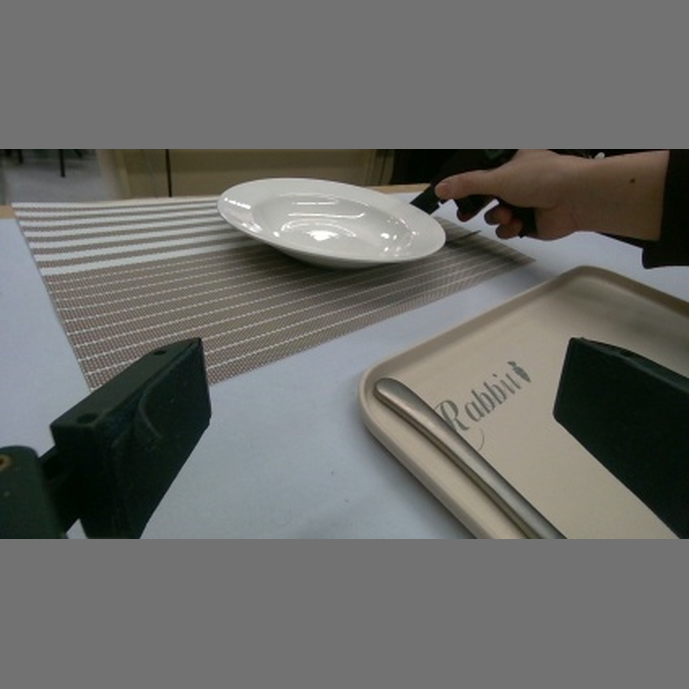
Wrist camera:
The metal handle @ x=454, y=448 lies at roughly 7 inches from the camera.
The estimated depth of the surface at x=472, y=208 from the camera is 15 inches.
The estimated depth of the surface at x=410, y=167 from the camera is 61 inches.
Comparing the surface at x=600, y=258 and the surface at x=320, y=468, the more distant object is the surface at x=600, y=258.
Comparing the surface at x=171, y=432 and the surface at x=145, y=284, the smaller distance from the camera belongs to the surface at x=171, y=432.
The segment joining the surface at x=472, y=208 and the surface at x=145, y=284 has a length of 13 inches.
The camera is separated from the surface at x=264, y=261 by 12 inches.
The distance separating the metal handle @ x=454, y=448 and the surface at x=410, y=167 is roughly 64 inches.
